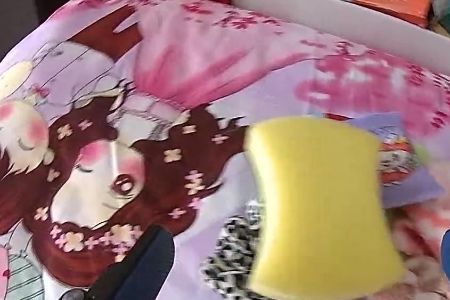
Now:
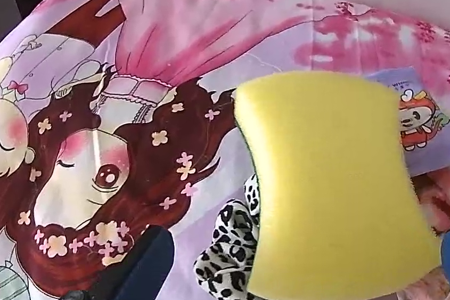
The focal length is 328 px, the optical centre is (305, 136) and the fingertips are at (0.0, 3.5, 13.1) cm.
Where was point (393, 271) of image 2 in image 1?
[366, 283]
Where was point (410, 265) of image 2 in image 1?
[379, 279]
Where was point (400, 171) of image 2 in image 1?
[376, 205]
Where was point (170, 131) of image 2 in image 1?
[182, 150]
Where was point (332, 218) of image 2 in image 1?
[322, 238]
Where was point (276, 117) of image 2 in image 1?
[280, 153]
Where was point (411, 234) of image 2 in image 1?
[382, 255]
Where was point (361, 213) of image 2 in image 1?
[344, 235]
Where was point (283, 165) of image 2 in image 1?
[284, 193]
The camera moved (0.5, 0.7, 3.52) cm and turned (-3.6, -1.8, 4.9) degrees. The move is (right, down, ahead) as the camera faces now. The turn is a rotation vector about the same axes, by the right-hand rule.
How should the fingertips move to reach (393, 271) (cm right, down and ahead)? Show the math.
Same point in image 1: (366, 283)
Lens distortion: too large to triangulate
Depth by eye ≈ 11.2 cm
Right of the camera ≈ 3.3 cm
Down from the camera ≈ 5.0 cm
From the fingertips = (right, down, depth) - fingertips = (3.3, 5.0, 11.2) - (0.0, 3.5, 13.1) = (3.3, 1.5, -1.9) cm
Between the fingers? maybe
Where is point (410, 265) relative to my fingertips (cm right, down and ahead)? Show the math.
Same point in image 1: (379, 279)
Lens distortion: too large to triangulate
Depth by eye ≈ 11.4 cm
Right of the camera ≈ 4.0 cm
Down from the camera ≈ 4.9 cm
From the fingertips = (right, down, depth) - fingertips = (4.0, 4.9, 11.4) - (0.0, 3.5, 13.1) = (4.0, 1.4, -1.7) cm
Between the fingers? maybe
